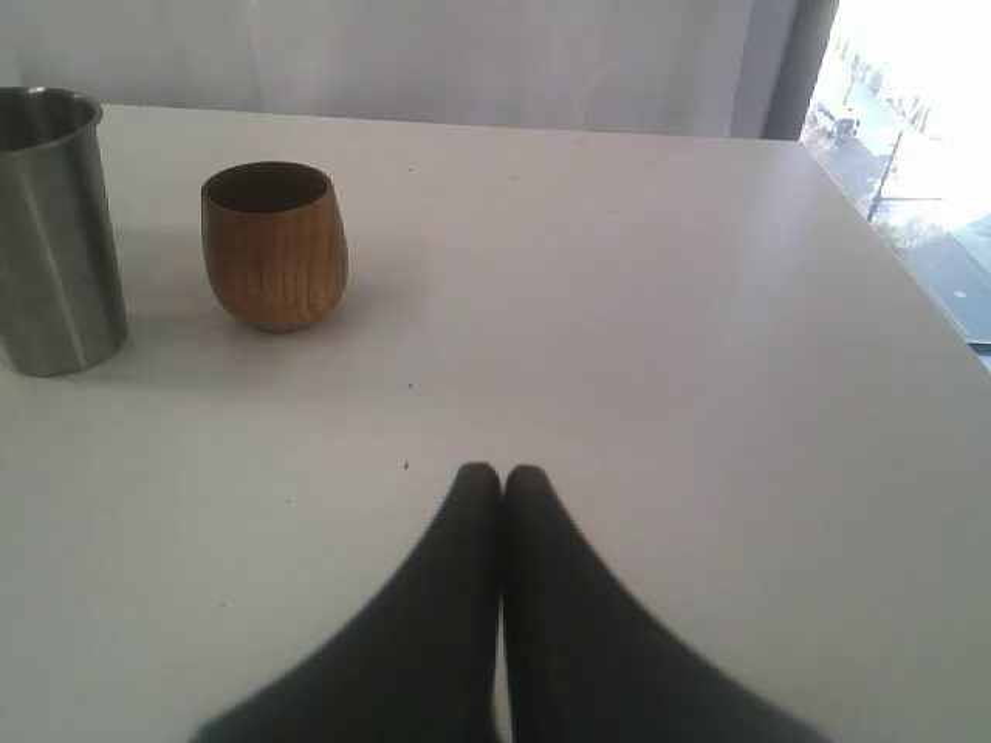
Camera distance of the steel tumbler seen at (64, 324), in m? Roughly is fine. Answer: The camera is 0.39m from the steel tumbler seen at (64, 324).
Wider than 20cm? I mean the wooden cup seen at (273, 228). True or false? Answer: false
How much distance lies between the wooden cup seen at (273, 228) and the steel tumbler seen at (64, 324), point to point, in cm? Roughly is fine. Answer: roughly 11cm
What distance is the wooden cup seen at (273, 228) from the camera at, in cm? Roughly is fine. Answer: Somewhere near 41cm.
